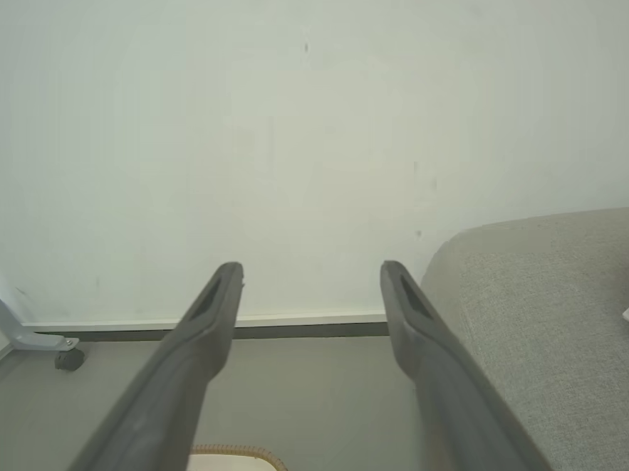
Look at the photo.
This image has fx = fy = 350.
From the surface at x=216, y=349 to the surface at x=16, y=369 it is 1174 millimeters.
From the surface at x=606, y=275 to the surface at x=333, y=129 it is 427 millimeters.
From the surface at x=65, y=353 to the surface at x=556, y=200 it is 1124 millimeters.
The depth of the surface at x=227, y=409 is 677 millimeters.
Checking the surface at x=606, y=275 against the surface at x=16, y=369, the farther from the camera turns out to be the surface at x=16, y=369.
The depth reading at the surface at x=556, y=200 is 569 millimeters.
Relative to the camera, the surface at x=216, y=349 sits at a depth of 89 millimeters.
